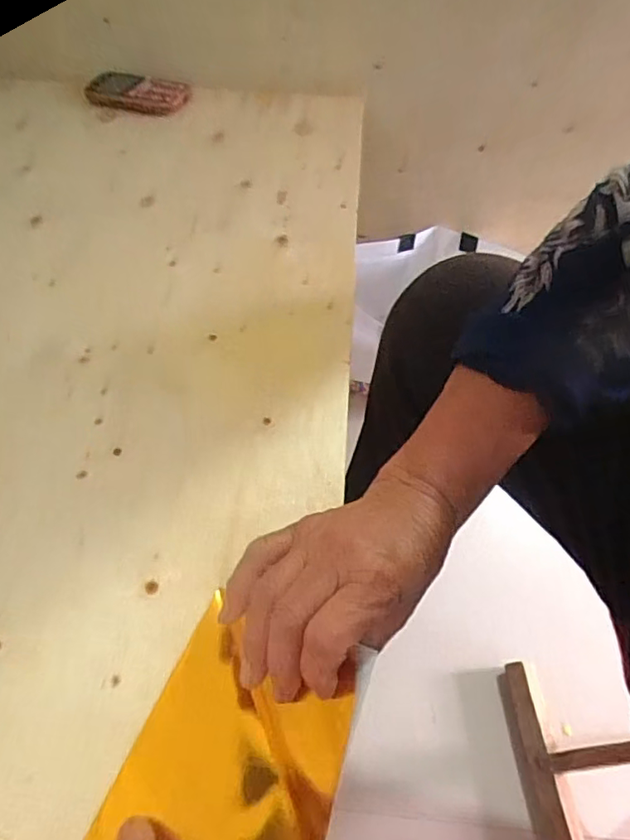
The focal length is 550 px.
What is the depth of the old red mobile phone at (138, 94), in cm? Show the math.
Edge pixels: (86, 85), (187, 103)
Real size across the line of sight ≈ 13.8 cm
Size in the image = √((187 - 86)² + (103 - 85)²) = 103 px
Depth = focal length · real size / size in the image = 550 · 13.8 / 103 = 73.7 cm
